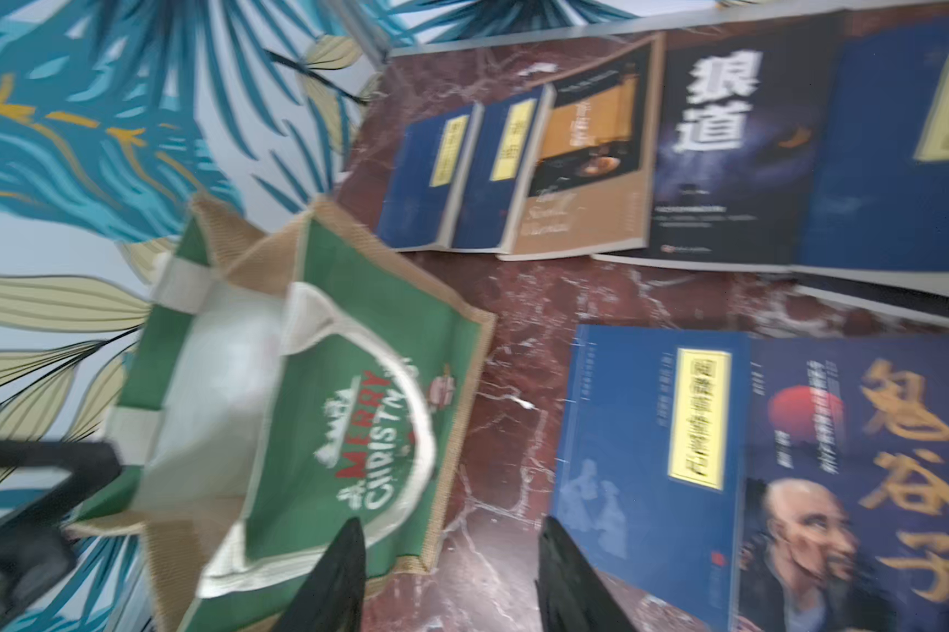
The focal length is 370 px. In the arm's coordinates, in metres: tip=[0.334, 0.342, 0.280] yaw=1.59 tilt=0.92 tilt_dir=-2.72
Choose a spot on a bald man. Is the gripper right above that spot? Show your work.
Bald man: at (807, 614)
Where the gripper would land: (590, 495)
Offset right in the picture ≈ 0.123 m
Offset up in the picture ≈ -0.060 m
Picture right, in the arm's axes = (cos(yaw), sin(yaw)) = (cos(1.59), sin(1.59)) = (-0.019, 1.000)
Picture up, in the arm's axes = (-sin(yaw), cos(yaw)) = (-1.000, -0.019)
Move = offset right * picture right + offset up * picture up = 0.123 * (-0.019, 1.000) + (-0.060) * (-1.000, -0.019) = (0.058, 0.124) m
New position = tip + move = (0.334, 0.342) + (0.058, 0.124) = (0.392, 0.466) m
Distance to move = sqrt(0.058^2 + 0.124^2) = 0.137 m
Lined up (within 0.02 m)? 0.137 >= 0.02, so no
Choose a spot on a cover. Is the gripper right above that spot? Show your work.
Cover: at (645, 498)
Where the gripper would land: (590, 495)
Offset right in the picture ≈ 0.041 m
Offset up in the picture ≈ 0.000 m
Picture right, in the arm's axes = (cos(yaw), sin(yaw)) = (cos(1.59), sin(1.59)) = (-0.019, 1.000)
Picture up, in the arm's axes = (-sin(yaw), cos(yaw)) = (-1.000, -0.019)
Move = offset right * picture right + offset up * picture up = 0.041 * (-0.019, 1.000) + 0.000 * (-1.000, -0.019) = (-0.001, 0.041) m
New position = tip + move = (0.334, 0.342) + (-0.001, 0.041) = (0.333, 0.383) m
Distance to move = sqrt((-0.001)^2 + 0.041^2) = 0.041 m
Lined up (within 0.02 m)? 0.041 >= 0.02, so no
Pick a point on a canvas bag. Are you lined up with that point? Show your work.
Canvas bag: at (289, 415)
Where the gripper would land: (590, 495)
Offset right in the picture ≈ -0.131 m
Offset up in the picture ≈ 0.043 m
Picture right, in the arm's axes = (cos(yaw), sin(yaw)) = (cos(1.59), sin(1.59)) = (-0.019, 1.000)
Picture up, in the arm's axes = (-sin(yaw), cos(yaw)) = (-1.000, -0.019)
Move = offset right * picture right + offset up * picture up = -0.131 * (-0.019, 1.000) + 0.043 * (-1.000, -0.019) = (-0.041, -0.132) m
New position = tip + move = (0.334, 0.342) + (-0.041, -0.132) = (0.293, 0.210) m
Distance to move = sqrt((-0.041)^2 + (-0.132)^2) = 0.138 m
Lined up (within 0.02 m)? 0.138 >= 0.02, so no
